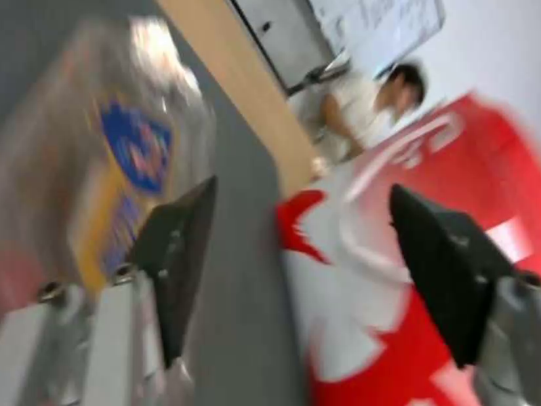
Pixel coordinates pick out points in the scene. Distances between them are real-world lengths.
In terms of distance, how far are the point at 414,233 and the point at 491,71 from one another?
3.907m

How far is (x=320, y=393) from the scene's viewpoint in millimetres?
342

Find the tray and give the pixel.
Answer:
(94,164)

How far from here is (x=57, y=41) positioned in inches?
8.99

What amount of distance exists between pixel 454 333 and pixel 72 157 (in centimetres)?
22.0

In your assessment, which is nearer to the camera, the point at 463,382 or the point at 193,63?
the point at 463,382

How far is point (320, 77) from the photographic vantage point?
2335 millimetres

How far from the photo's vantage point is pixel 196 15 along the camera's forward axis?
48.8 cm

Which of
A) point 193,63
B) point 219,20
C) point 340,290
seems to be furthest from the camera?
point 219,20

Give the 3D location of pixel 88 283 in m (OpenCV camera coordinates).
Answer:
(-0.103, 0.034, 0.182)

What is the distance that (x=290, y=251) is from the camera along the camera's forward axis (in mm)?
423

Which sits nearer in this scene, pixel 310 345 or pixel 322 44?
pixel 310 345

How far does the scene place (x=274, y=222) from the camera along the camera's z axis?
0.454m

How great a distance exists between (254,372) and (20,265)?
194mm

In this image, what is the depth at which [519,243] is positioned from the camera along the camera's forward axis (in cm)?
23.8

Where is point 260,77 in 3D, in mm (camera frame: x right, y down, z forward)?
(-22, -200, 683)

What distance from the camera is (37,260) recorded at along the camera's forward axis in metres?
0.165

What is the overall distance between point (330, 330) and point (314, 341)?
0.027 meters
